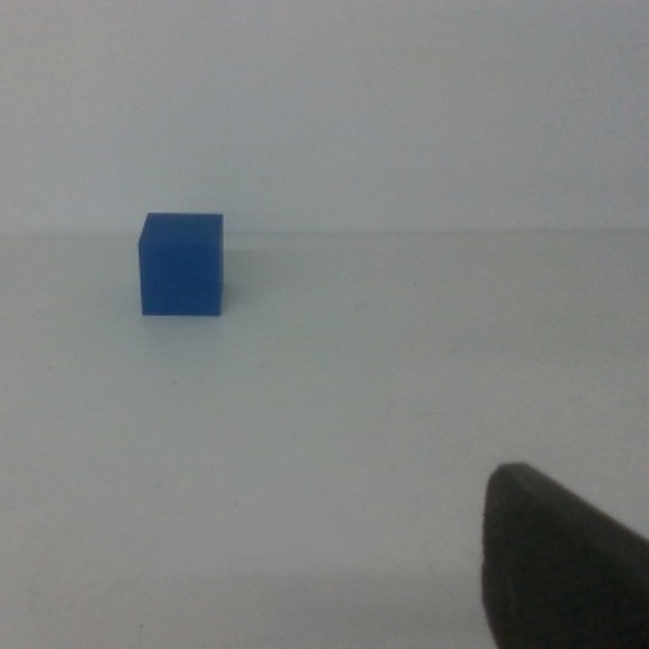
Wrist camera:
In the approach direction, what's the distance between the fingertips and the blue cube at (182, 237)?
39.8 centimetres

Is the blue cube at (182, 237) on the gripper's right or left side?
left

